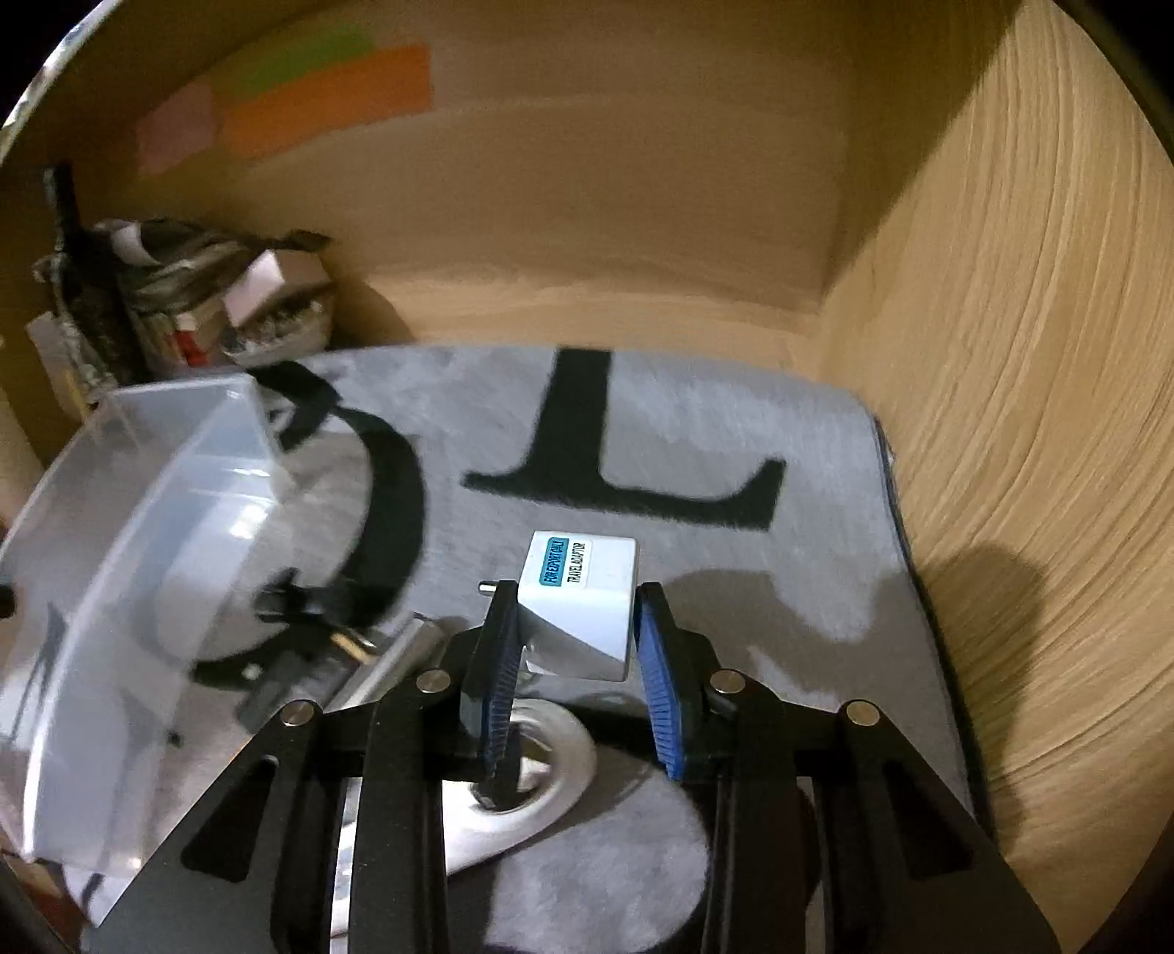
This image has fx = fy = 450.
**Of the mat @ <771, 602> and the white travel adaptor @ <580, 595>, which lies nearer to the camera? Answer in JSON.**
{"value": "white travel adaptor"}

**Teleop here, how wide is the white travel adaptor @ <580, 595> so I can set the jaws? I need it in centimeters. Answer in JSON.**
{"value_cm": 2.8}

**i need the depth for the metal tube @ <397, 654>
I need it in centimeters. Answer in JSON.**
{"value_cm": 15.7}

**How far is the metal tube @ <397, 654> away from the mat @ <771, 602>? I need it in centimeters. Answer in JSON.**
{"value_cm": 16.0}

